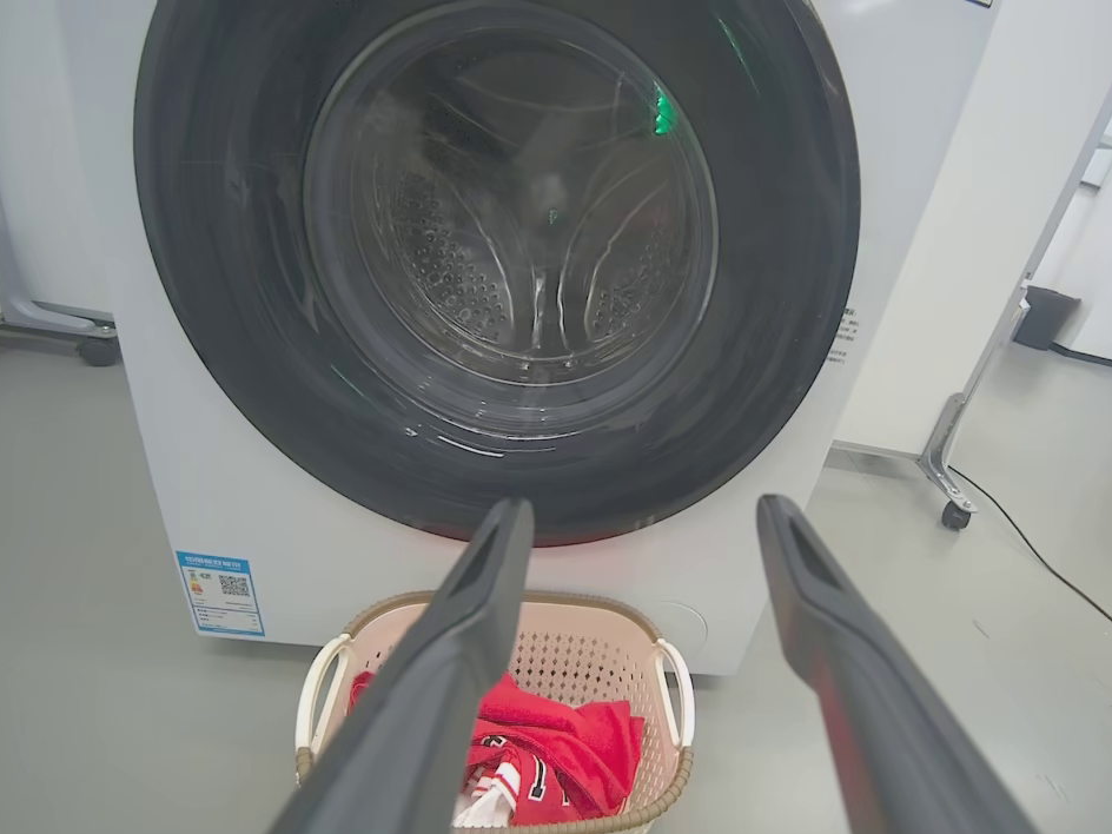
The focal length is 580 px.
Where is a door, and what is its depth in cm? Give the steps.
Position in the image: (798, 295)
Edges: (159, 273), (852, 273)
Apparent size = 852 - 159 = 693 px
Physical size ~ 45.5 cm
Distance = focal length * physical size / apparent size = 580 * 45.5 / 693 = 38.1 cm
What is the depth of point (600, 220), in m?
0.437
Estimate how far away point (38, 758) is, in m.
0.415
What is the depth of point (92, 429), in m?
0.778
